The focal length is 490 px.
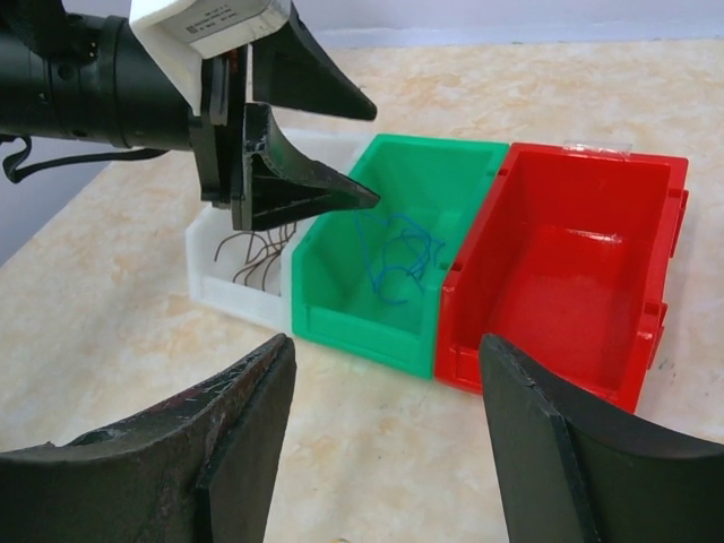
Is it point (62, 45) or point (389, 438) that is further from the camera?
point (389, 438)

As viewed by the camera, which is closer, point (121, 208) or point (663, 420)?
point (663, 420)

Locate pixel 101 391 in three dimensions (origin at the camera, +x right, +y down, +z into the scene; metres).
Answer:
(-0.234, 0.109, 0.459)

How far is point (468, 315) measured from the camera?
1.063ft

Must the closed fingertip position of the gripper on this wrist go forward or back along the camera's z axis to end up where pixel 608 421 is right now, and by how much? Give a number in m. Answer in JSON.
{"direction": "back", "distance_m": 0.070}

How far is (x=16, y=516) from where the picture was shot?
47 mm

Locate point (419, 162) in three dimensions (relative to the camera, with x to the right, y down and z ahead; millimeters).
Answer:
(49, -93, 415)

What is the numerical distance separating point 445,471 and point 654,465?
283 millimetres

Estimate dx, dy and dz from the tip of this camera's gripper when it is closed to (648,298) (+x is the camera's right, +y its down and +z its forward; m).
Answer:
(0.146, -0.007, 0.101)

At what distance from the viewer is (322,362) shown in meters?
0.395

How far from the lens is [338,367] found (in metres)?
0.386

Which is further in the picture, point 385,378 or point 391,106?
point 391,106

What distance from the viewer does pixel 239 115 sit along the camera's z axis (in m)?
0.237

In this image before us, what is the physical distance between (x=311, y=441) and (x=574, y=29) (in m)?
0.551

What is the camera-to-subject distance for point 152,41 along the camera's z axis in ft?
0.582

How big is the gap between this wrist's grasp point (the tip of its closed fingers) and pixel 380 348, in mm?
195

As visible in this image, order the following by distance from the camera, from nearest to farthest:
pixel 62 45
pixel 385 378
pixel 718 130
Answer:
pixel 62 45
pixel 385 378
pixel 718 130

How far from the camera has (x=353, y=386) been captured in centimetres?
37.1

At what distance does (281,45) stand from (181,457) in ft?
0.777

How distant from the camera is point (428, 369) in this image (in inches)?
12.56

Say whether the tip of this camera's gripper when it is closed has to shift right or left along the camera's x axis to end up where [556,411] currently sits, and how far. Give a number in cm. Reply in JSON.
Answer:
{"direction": "right", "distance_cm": 2.6}

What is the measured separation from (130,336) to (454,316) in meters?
0.342

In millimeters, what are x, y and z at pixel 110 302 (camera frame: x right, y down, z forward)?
(-264, 33, 536)

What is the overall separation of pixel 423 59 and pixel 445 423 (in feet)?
1.624

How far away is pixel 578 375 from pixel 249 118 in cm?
25.6

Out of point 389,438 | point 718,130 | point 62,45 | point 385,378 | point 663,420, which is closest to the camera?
point 62,45

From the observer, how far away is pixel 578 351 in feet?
1.063
